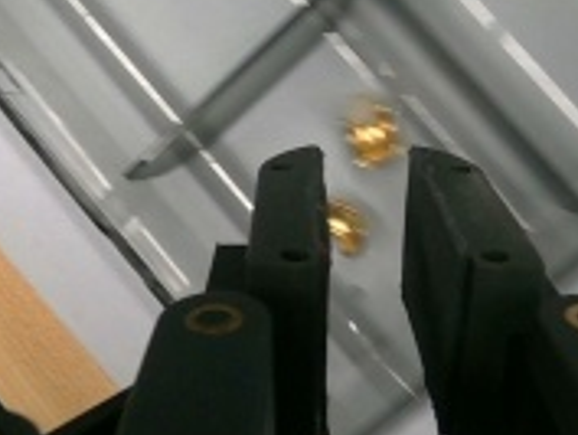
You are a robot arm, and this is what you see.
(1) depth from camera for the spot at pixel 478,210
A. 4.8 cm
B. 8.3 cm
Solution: B. 8.3 cm
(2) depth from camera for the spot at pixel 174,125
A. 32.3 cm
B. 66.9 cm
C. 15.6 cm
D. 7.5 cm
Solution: C. 15.6 cm
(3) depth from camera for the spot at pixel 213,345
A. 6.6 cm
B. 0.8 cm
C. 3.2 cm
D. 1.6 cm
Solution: A. 6.6 cm
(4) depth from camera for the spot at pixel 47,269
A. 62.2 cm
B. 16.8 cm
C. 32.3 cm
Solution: B. 16.8 cm
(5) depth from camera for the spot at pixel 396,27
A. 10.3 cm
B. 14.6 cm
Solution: B. 14.6 cm
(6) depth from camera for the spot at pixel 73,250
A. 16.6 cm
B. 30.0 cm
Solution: A. 16.6 cm
